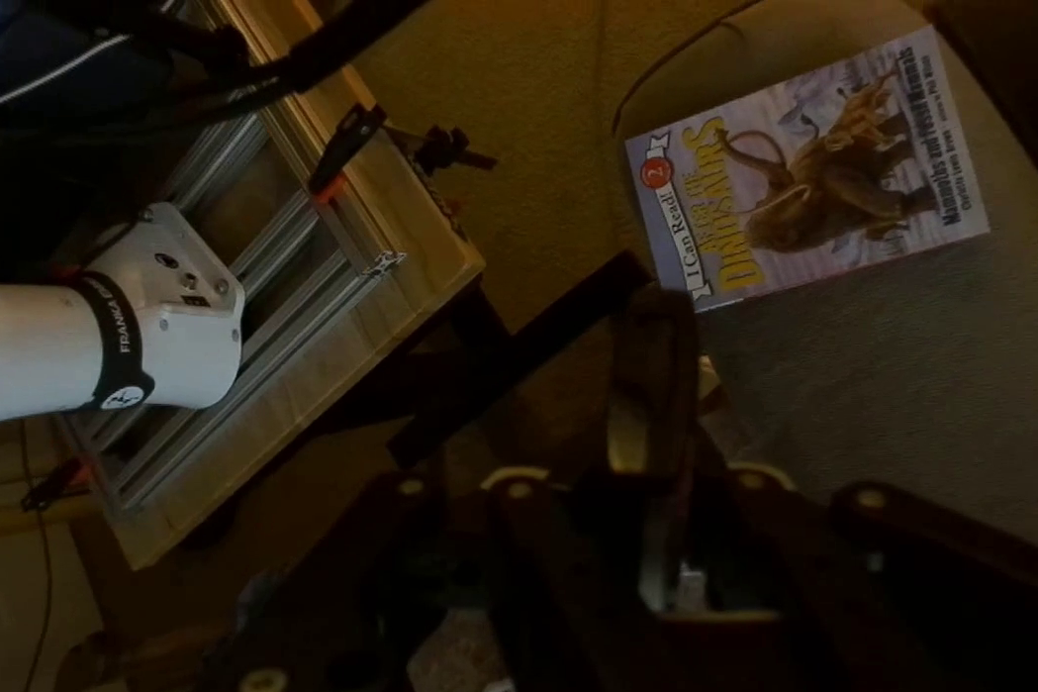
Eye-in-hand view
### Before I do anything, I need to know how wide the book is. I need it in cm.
15.3 centimetres

